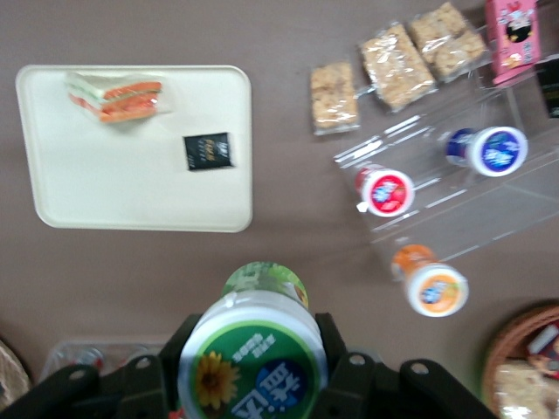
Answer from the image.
Operator: I'd like the distance from the camera to the gum at (254, 356).
Robot: 118 millimeters.
Operator: Which is nearer in depth, the point at (500, 130) or the point at (305, 203)?
Robot: The point at (500, 130).
Operator: Identify whichever of the point at (79, 264) and the point at (360, 57) lies farther from the camera.
Robot: The point at (79, 264).
Operator: what is distance of the point at (94, 42) to the camera
Robot: 524 millimeters.
Operator: What distance separates the point at (134, 209) from the camera?
Robot: 579 millimeters.
